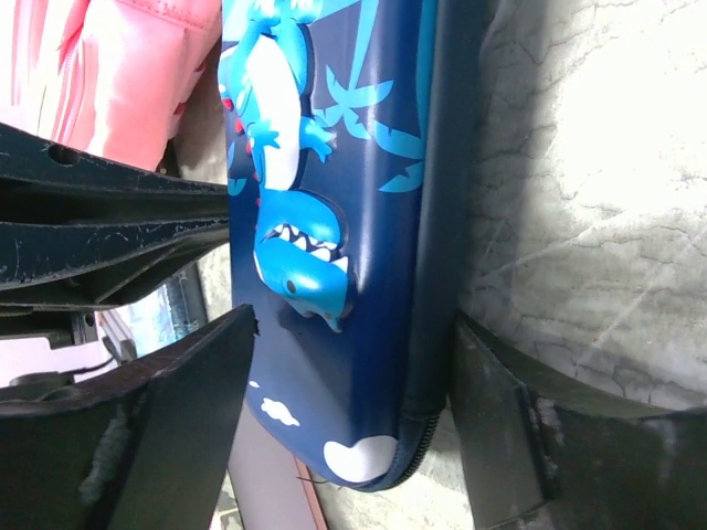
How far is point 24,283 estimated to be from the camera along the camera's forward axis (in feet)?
0.435

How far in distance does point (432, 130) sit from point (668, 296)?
6.9 cm

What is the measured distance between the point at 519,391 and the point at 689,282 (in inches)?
2.08

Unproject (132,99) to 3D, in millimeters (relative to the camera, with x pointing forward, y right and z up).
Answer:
(226, -121, 86)

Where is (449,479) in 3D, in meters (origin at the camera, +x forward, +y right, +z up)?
(0.162, 0.033, -0.082)

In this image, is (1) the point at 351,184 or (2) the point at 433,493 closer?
(1) the point at 351,184

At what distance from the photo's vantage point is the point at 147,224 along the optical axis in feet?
0.543

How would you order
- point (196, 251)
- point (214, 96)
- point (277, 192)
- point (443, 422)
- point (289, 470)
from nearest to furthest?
point (277, 192)
point (443, 422)
point (196, 251)
point (289, 470)
point (214, 96)

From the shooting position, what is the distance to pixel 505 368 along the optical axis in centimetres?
9.0

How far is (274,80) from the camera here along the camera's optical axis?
5.16 inches

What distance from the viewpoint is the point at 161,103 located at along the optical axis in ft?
0.777

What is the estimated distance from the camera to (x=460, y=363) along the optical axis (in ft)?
0.386

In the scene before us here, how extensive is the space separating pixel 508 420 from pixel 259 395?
11.6 cm

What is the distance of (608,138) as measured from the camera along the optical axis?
0.349 feet

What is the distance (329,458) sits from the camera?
0.454 ft

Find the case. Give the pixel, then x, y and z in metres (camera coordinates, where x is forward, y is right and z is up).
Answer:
(331, 221), at (0.122, -0.008, 0.012)

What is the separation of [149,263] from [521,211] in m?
0.146

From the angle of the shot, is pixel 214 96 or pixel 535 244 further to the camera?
pixel 214 96
